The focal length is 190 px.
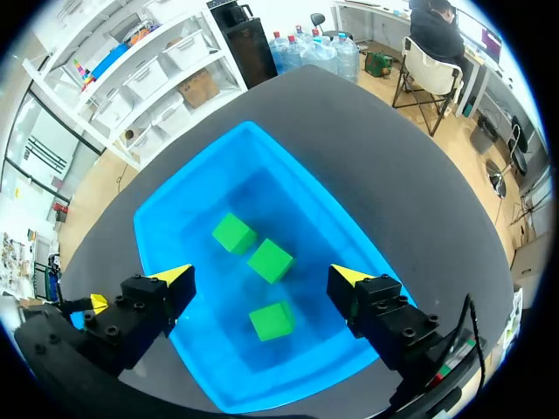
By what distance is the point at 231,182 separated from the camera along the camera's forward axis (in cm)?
22.0

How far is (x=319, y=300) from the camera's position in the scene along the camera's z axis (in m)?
0.156

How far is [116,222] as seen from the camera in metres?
0.292

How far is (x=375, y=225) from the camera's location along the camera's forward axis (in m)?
0.171

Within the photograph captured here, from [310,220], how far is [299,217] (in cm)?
1.2

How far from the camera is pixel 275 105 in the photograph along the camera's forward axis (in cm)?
28.1

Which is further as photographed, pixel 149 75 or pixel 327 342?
pixel 149 75

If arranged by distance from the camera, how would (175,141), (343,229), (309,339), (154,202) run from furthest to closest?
(175,141) > (154,202) > (309,339) > (343,229)

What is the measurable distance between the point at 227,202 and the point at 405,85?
1672 millimetres

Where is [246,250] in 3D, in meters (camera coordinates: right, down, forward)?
(-0.023, 0.048, 0.190)

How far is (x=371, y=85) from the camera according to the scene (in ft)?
3.747

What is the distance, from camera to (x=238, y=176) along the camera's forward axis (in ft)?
0.720

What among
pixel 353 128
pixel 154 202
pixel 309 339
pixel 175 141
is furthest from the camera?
pixel 175 141

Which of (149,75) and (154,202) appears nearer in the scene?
(154,202)

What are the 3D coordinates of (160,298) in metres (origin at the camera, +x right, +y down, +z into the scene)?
(-0.048, 0.042, 0.064)

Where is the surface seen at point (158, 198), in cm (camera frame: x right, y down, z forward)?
(-11.6, -0.6, 17.0)

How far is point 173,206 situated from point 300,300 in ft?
0.553

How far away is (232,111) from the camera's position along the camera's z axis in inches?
12.04

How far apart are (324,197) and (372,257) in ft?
0.174

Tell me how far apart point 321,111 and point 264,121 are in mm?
91

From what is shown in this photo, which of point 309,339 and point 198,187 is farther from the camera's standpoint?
point 198,187

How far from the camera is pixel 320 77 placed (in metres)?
0.288

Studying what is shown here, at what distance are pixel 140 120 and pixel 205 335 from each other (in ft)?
4.926
